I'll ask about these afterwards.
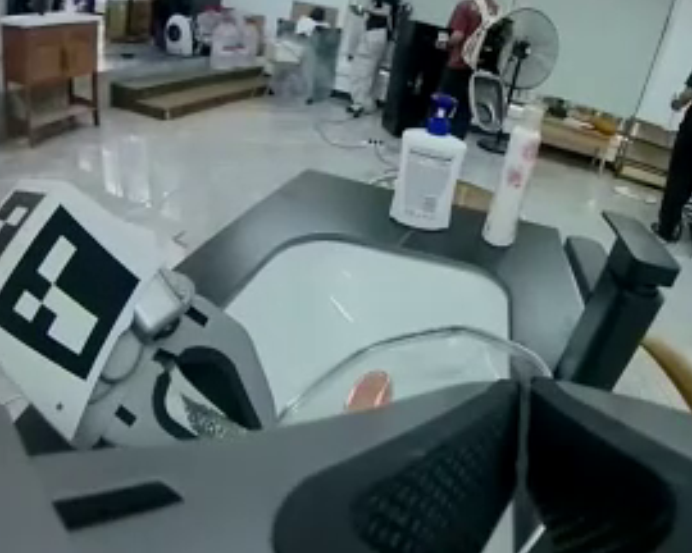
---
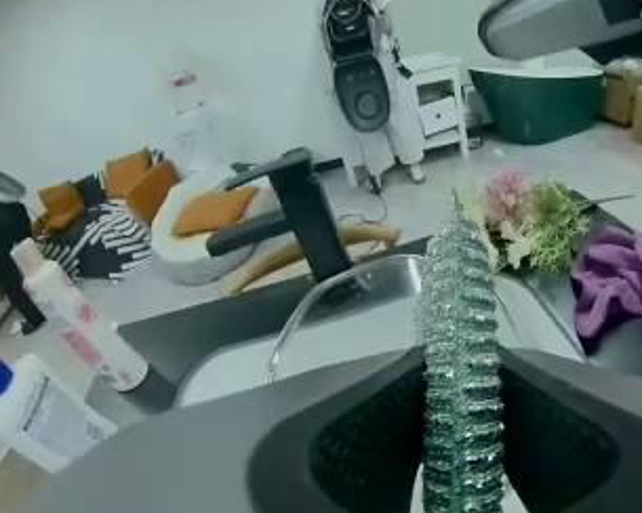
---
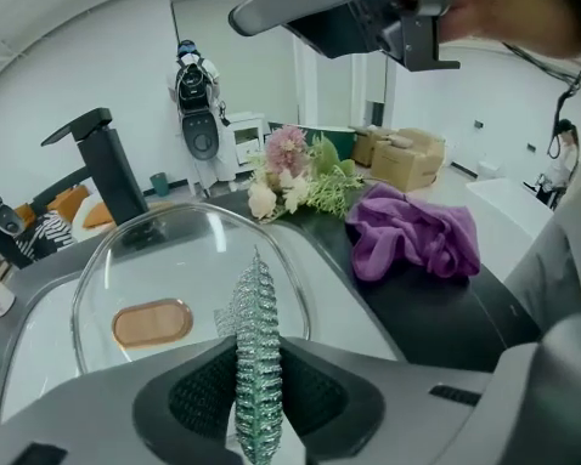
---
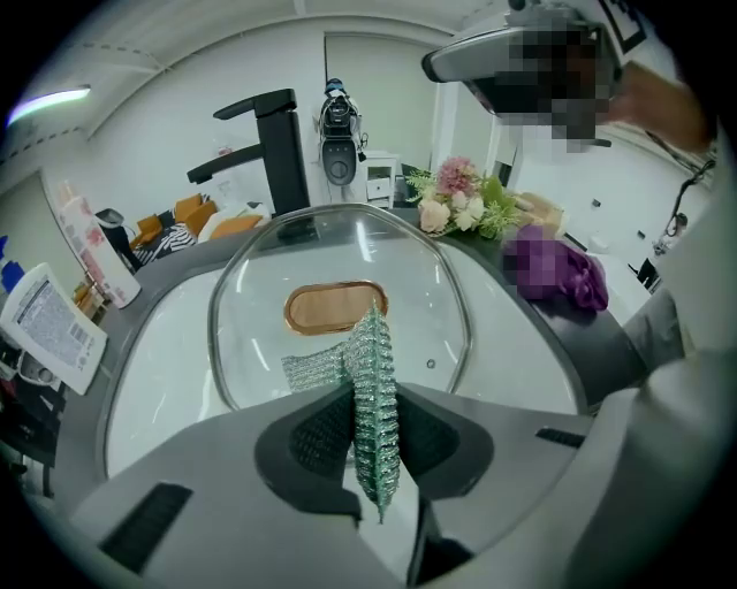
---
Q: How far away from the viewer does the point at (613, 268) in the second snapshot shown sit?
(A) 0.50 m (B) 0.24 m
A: (B) 0.24 m
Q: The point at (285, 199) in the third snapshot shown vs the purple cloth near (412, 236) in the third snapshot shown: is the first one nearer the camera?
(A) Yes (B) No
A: (B) No
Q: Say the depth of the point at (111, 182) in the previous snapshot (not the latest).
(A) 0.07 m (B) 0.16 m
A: (B) 0.16 m
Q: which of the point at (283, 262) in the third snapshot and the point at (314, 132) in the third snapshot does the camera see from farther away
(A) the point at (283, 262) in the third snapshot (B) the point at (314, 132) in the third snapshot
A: (B) the point at (314, 132) in the third snapshot
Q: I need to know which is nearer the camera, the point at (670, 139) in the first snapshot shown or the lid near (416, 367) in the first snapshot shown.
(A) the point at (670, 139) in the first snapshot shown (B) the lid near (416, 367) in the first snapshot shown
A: (B) the lid near (416, 367) in the first snapshot shown
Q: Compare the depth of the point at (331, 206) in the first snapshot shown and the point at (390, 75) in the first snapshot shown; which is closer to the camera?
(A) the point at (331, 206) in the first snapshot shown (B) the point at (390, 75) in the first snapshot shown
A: (A) the point at (331, 206) in the first snapshot shown
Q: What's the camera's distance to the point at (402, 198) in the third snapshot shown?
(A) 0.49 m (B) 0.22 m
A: (B) 0.22 m
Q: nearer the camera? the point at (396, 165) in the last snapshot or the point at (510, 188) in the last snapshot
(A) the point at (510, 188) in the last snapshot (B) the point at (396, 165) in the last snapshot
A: (B) the point at (396, 165) in the last snapshot
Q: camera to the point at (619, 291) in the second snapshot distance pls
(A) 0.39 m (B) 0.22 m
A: (B) 0.22 m
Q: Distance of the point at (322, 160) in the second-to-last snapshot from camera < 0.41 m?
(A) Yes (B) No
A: (A) Yes
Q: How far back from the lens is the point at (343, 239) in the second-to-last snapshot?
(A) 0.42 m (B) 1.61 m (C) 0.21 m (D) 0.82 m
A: (C) 0.21 m
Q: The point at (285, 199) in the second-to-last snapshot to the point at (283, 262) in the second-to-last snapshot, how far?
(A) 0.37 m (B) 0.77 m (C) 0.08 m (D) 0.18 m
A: (C) 0.08 m
